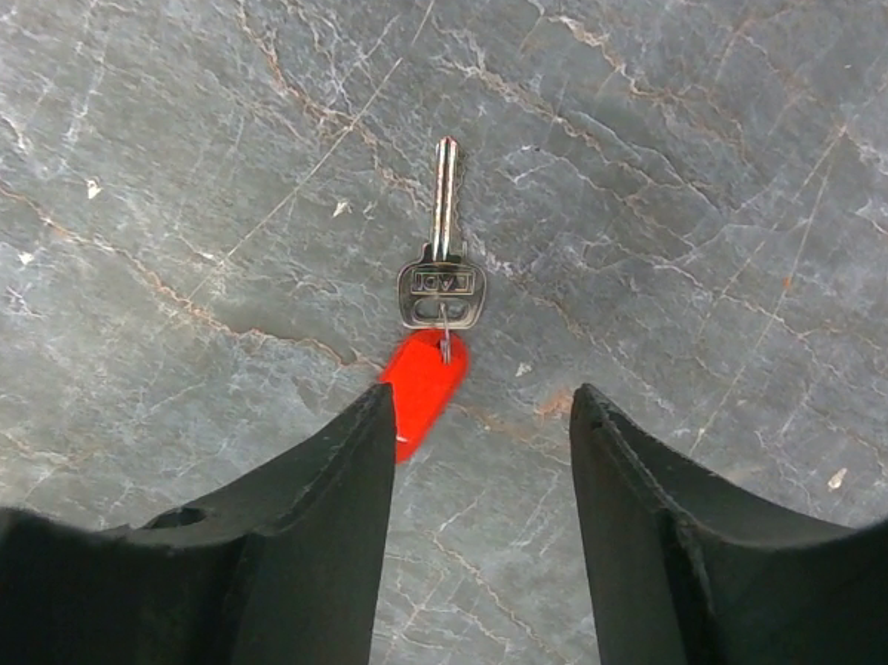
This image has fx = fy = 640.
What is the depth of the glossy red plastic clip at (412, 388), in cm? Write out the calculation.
Real size ≈ 2.0 cm
Opposite edges: (385, 371), (442, 408)
Apparent size = √((442 − 385)² + (408 − 371)²) = 68 px
Depth = focal length × real size ÷ apparent size = 640 × 2.0 ÷ 68 = 18.8 cm
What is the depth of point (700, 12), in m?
0.168
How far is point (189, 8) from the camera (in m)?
0.142
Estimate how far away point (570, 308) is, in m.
0.193
